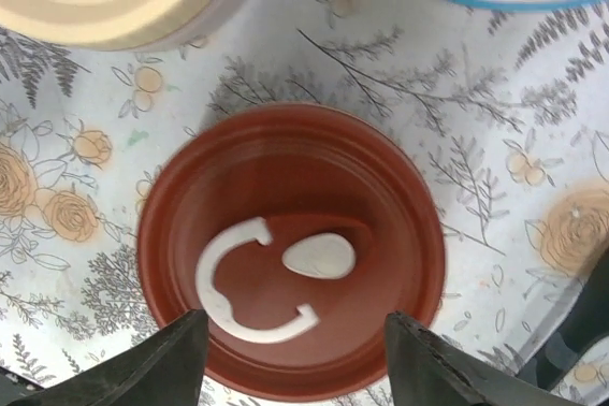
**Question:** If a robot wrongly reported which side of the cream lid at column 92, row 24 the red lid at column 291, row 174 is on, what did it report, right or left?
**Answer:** Left.

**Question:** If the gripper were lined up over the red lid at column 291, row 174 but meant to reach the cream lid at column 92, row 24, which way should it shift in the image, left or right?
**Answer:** Left.

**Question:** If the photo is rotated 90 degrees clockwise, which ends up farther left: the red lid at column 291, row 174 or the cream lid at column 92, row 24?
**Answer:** The red lid.

